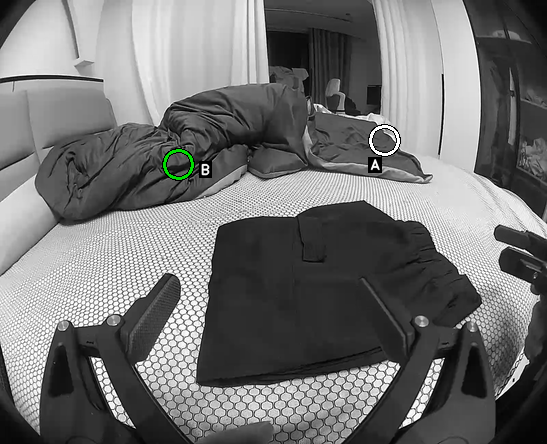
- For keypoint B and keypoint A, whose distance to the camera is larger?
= keypoint A
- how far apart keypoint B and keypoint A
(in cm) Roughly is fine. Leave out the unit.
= 90
